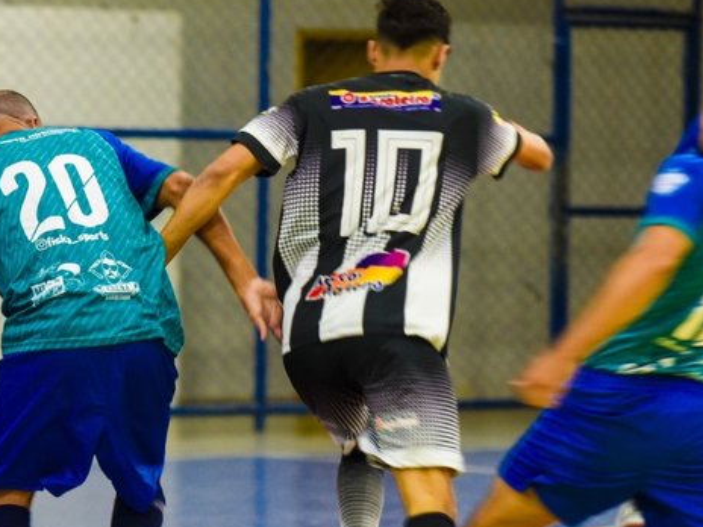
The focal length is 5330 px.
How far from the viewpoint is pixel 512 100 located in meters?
40.5

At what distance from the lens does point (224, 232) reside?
14552 mm

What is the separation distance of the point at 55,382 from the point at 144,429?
382 millimetres

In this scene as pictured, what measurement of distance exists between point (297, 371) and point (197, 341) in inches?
985

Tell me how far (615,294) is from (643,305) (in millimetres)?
114

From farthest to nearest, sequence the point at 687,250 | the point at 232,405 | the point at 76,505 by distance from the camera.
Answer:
1. the point at 232,405
2. the point at 76,505
3. the point at 687,250

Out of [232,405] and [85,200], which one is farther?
[232,405]

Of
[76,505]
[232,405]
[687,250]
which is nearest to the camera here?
[687,250]

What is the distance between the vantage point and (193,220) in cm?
1399

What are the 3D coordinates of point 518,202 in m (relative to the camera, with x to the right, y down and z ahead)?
(1.30, -0.48, 41.40)

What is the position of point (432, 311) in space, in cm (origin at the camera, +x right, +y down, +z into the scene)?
(21, 12, 1378)

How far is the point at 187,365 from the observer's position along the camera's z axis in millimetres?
38977

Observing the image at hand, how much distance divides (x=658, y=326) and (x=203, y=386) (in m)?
26.0

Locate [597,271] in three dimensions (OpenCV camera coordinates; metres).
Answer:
(1.90, 0.06, 41.13)

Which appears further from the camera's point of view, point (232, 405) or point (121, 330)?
point (232, 405)

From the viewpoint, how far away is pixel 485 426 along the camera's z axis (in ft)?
121

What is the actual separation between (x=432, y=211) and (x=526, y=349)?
1095 inches

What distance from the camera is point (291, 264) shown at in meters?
14.1

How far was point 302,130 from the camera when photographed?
13934 millimetres

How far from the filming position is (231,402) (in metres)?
39.2

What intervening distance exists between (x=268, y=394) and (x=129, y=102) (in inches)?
122

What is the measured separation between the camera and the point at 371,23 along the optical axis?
39.9 metres

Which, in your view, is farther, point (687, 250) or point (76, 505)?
point (76, 505)
